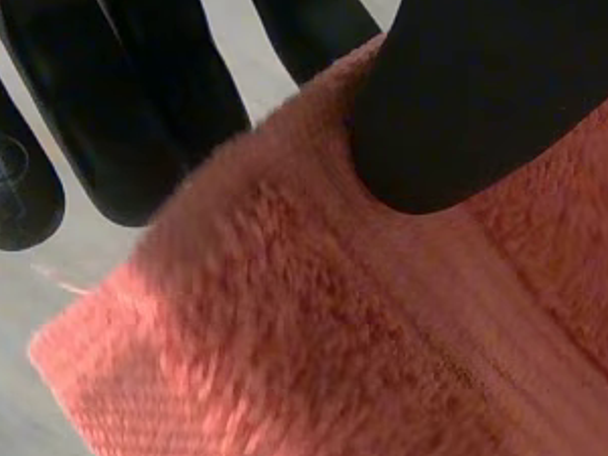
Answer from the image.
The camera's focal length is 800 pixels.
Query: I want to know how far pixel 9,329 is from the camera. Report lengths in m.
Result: 0.644 m.
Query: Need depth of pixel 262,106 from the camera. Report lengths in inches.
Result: Close to 26.3 in.
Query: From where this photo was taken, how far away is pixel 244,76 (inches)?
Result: Approximately 26.1 in.
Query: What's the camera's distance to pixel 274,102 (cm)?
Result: Roughly 67.1 cm from the viewpoint.
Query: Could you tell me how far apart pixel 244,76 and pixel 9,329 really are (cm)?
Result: Roughly 28.9 cm in a straight line.
